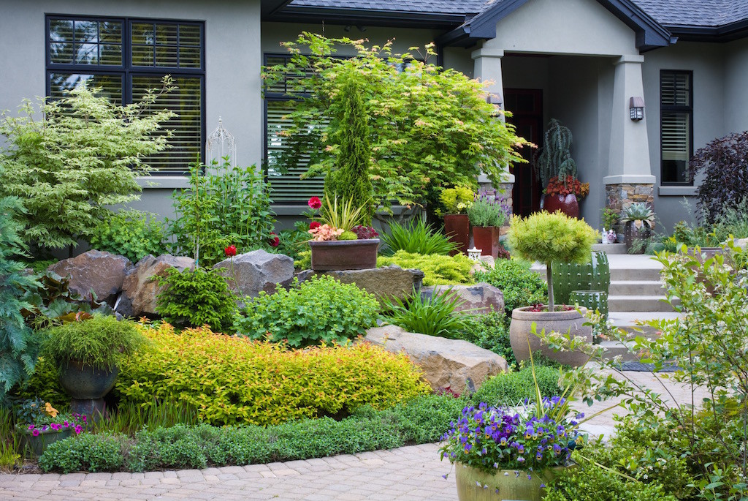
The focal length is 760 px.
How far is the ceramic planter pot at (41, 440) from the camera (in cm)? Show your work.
Edge pixels: (17, 432), (73, 433)
Actual size ≈ 37.4 cm
Size in the image = sqrt((73 - 17)^2 + (433 - 432)^2) = 56 px
Distance from the camera = focal length * actual size / size in the image = 760 * 37.4 / 56 = 507.6 cm
